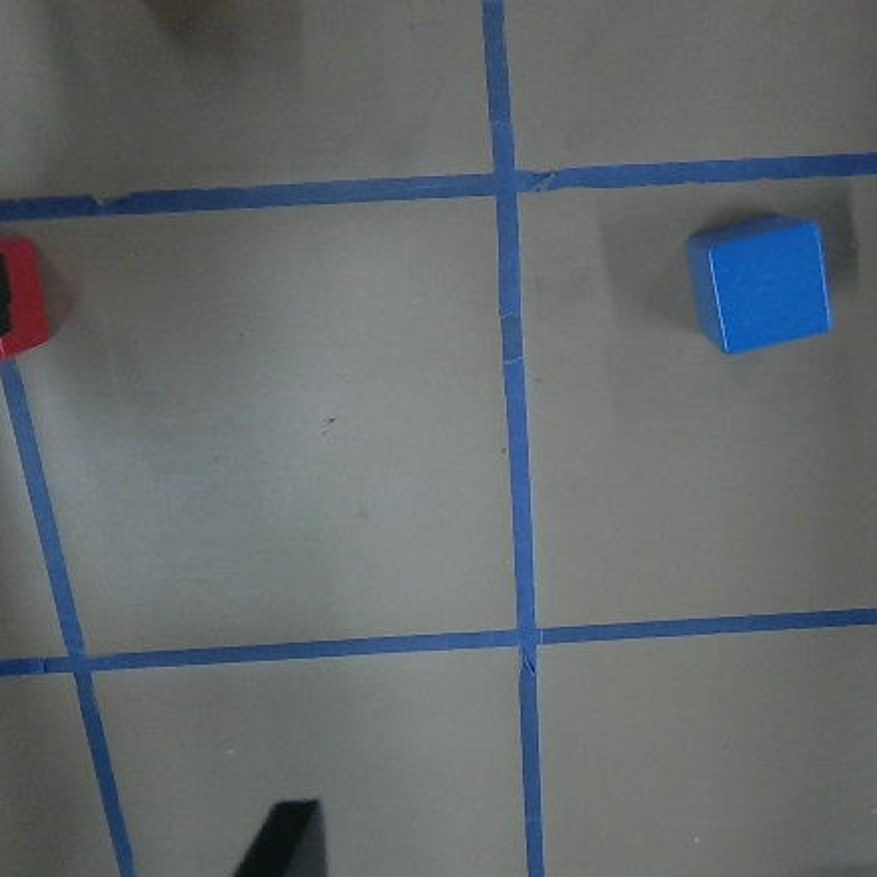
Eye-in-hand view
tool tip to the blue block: 298 mm
